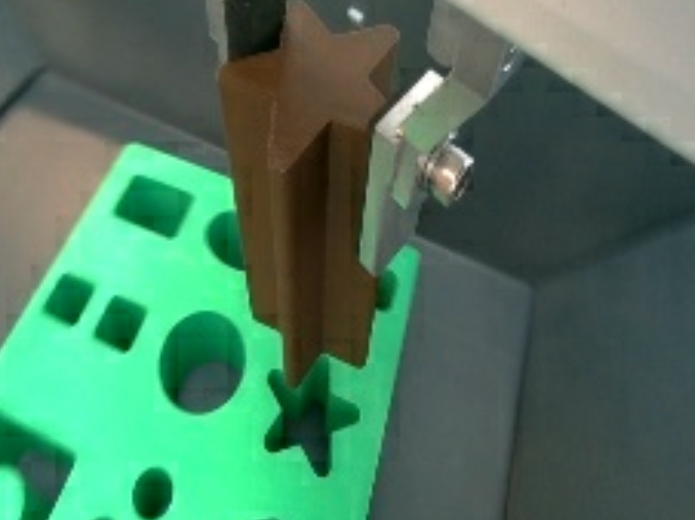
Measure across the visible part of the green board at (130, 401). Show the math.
Real span ≈ 22.7 cm
Opposite edges: (1, 351), (368, 495)
Apparent span = √((368 - 1)² + (495 - 351)²) = 394 px
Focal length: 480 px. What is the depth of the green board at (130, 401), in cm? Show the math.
Distance from the camera = focal length × real span / apparent span = 480 × 22.7 / 394 = 27.7 cm
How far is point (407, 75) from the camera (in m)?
0.352
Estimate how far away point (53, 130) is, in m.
0.454
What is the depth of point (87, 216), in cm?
34.1
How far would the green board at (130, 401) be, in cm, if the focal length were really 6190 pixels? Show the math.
Distance from the camera = focal length × real span / apparent span = 6190 × 22.7 / 394 = 356.6 cm
